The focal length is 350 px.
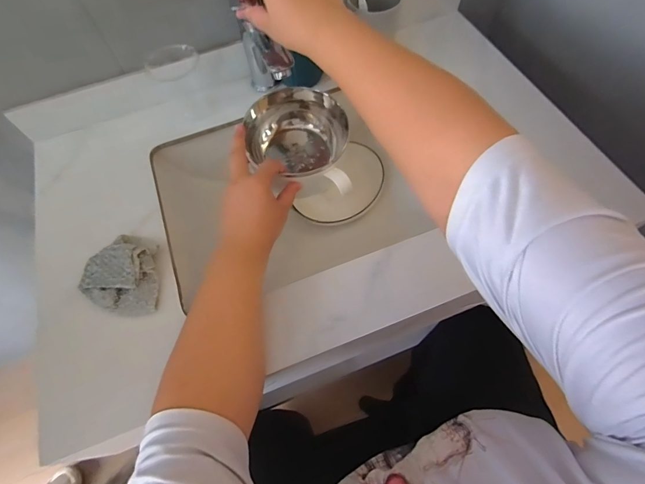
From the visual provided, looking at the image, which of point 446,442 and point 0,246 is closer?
point 446,442

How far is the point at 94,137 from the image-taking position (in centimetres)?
55.5

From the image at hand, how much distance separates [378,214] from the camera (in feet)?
1.940

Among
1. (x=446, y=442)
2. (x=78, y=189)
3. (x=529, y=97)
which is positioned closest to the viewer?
(x=446, y=442)

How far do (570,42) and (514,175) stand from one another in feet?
1.960

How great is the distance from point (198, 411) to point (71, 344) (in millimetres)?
235

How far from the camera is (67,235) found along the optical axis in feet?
1.572

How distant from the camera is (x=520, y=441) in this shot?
280 millimetres

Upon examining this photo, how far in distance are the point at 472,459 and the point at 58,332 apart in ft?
1.543

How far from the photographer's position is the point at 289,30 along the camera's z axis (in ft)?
1.246

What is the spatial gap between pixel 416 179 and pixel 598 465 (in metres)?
0.242

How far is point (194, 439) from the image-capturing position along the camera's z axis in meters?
0.297

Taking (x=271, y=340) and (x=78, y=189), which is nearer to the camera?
(x=271, y=340)

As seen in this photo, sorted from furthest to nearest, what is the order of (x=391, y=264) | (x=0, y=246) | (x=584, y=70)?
(x=0, y=246), (x=584, y=70), (x=391, y=264)

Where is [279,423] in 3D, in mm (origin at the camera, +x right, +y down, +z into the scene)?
(-94, 393, 759)

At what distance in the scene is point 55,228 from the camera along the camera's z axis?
48.0cm

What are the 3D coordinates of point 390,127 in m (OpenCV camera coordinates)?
(0.065, -0.111, 0.343)

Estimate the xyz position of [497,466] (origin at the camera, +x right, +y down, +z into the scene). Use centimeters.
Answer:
(12.8, 16.5, 26.5)

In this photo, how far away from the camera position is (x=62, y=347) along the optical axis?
418mm

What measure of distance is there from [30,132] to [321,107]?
471mm

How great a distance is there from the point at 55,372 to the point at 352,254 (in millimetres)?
442

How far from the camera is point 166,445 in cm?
28.9

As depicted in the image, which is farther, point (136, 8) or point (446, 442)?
point (136, 8)
